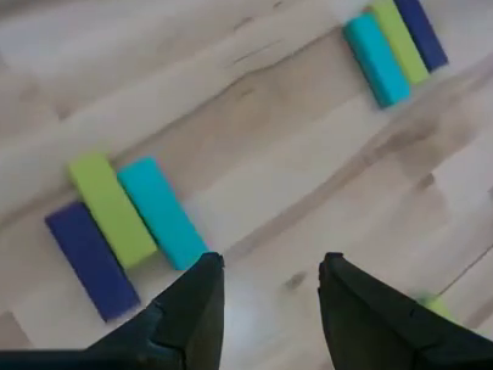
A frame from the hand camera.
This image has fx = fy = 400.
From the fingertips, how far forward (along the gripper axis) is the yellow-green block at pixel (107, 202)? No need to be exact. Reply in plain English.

135 mm in the pointing direction.

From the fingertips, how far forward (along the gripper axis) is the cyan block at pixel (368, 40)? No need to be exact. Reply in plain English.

244 mm in the pointing direction.

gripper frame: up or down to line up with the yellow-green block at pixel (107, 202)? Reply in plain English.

The gripper should go down.

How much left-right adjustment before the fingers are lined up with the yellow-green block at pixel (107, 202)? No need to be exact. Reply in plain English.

It comes to 92 mm left.

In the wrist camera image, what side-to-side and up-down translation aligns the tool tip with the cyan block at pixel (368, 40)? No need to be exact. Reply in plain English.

Move 94 mm right and 69 mm up.

